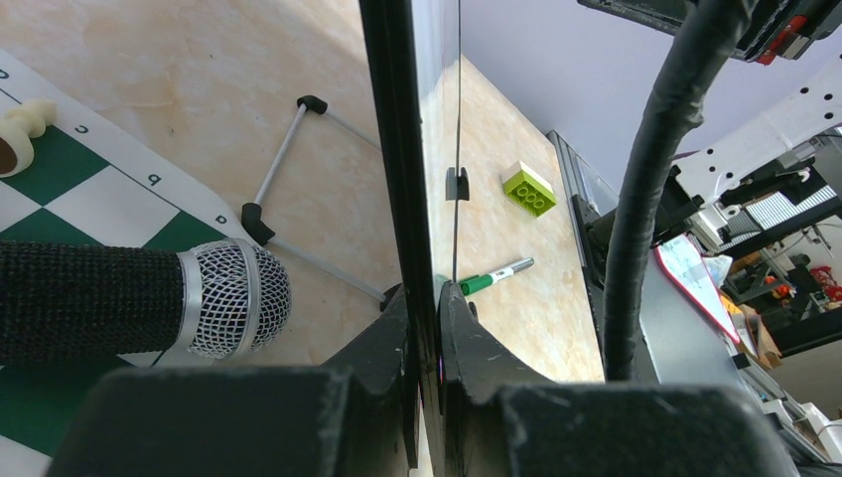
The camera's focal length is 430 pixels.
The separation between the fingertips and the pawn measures 185 millimeters.
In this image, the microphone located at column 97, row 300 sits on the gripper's left.
